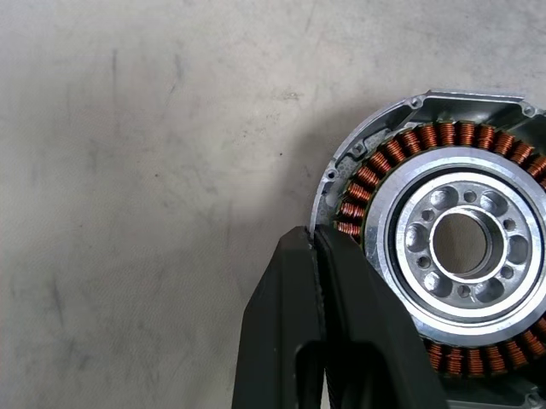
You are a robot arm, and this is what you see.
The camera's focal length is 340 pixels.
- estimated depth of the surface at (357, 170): 10 cm.
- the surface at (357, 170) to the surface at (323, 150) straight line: 2 cm.
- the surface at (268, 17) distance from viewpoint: 13 cm.
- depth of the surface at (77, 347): 10 cm.
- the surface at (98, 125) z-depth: 11 cm.
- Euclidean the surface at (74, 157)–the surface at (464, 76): 15 cm.
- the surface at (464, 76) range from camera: 14 cm.
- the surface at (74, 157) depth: 11 cm.
